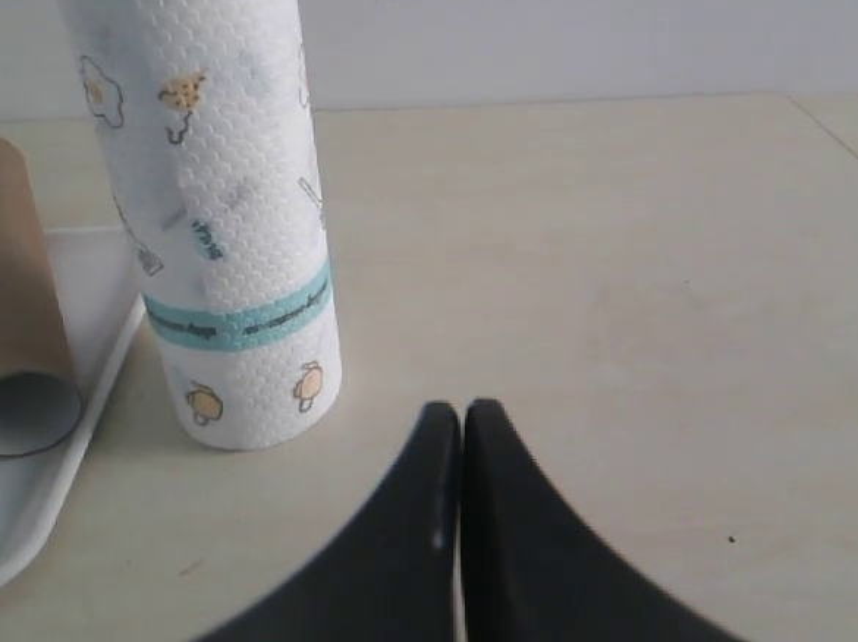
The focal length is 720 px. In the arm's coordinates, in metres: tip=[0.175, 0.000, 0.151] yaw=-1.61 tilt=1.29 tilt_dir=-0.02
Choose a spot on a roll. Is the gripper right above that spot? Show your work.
Roll: pixel (184, 25)
Where the gripper would land: below the picture
Gap right in the picture ≈ -0.090 m
Gap up in the picture ≈ 0.158 m
Picture right, in the arm's axes = (cos(yaw), sin(yaw)) = (cos(-1.61), sin(-1.61)) = (-0.039, -0.999)
Picture up, in the arm's axes = (-sin(yaw), cos(yaw)) = (0.999, -0.039)
Move = gap right × picture right + gap up × picture up = -0.090 × (-0.039, -0.999) + 0.158 × (0.999, -0.039) = (0.161, 0.084) m
Target = tip + move = (0.175, 0.000) + (0.161, 0.084) = (0.336, 0.084) m
Length of the move = √(0.161² + 0.084²) = 0.182 m
Lined up (within 0.02 m)? 0.182 ≥ 0.02, so no
